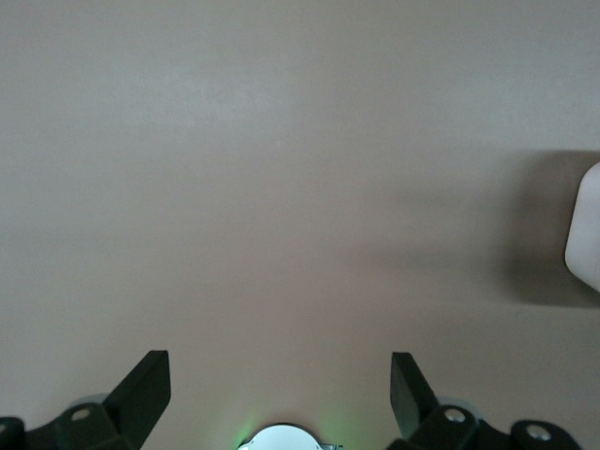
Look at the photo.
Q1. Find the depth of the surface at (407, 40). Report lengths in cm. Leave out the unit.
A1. 55.6

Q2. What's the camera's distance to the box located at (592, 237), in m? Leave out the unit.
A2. 0.517

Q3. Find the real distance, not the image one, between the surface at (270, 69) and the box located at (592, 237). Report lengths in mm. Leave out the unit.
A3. 523

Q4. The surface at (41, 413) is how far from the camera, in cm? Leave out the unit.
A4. 74.0

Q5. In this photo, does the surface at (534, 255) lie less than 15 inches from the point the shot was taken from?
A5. no

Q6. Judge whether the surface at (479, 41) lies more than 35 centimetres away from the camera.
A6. yes

